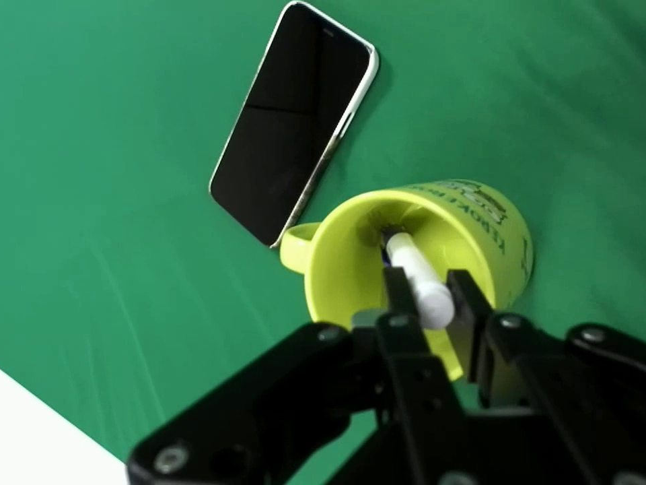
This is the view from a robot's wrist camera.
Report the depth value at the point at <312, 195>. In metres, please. ~0.327 m
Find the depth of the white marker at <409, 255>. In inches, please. ~7.3 in
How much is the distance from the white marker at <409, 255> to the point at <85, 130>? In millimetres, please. ~366 mm
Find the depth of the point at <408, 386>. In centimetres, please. ~9.4 cm
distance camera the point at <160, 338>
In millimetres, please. ~439 mm
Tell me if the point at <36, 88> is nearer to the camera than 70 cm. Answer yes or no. yes
